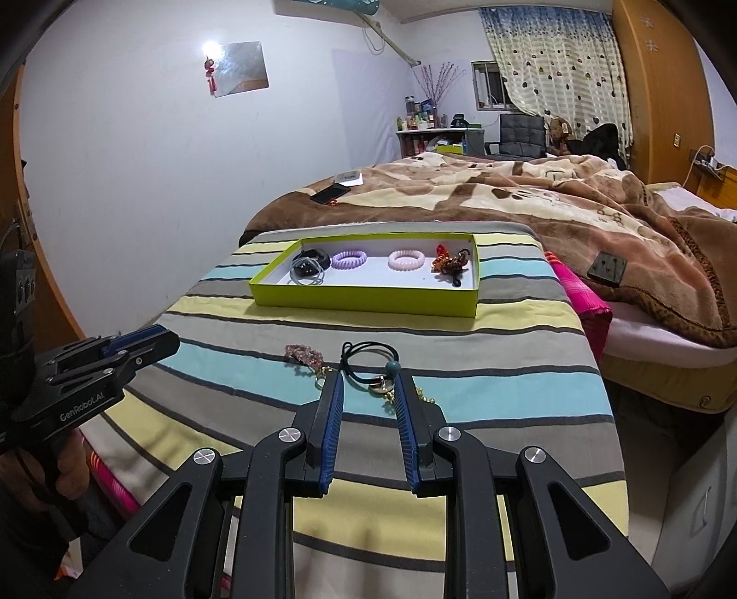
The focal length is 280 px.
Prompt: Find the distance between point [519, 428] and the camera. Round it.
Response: 17 centimetres.

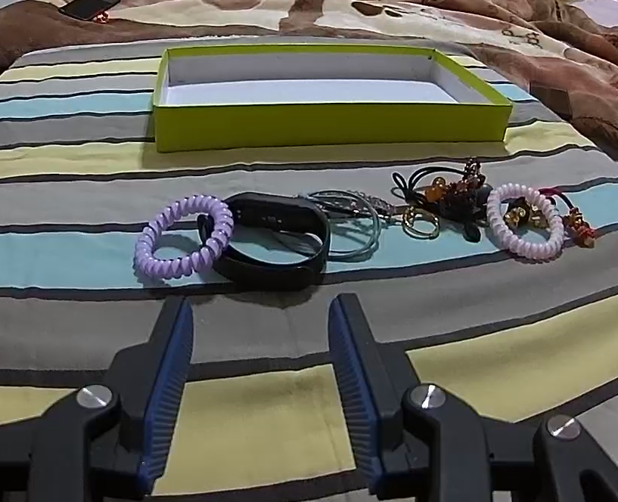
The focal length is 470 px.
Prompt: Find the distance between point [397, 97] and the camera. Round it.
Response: 41 centimetres.

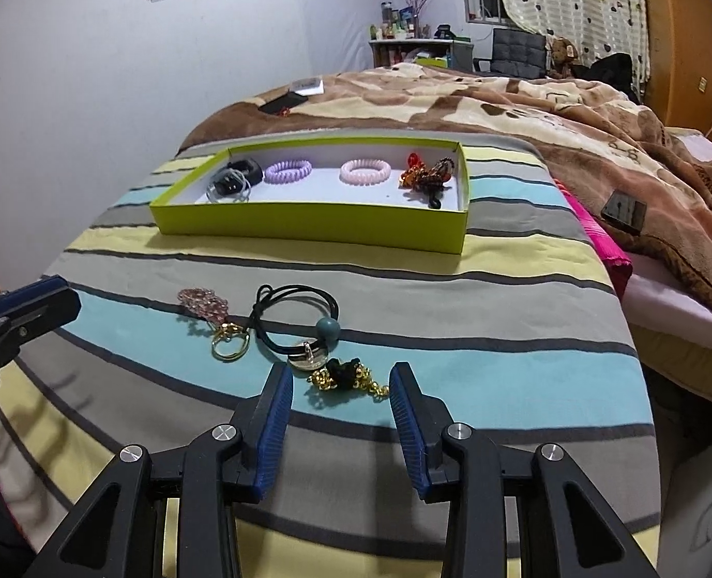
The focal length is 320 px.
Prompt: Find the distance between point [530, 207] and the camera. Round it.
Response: 24 centimetres.

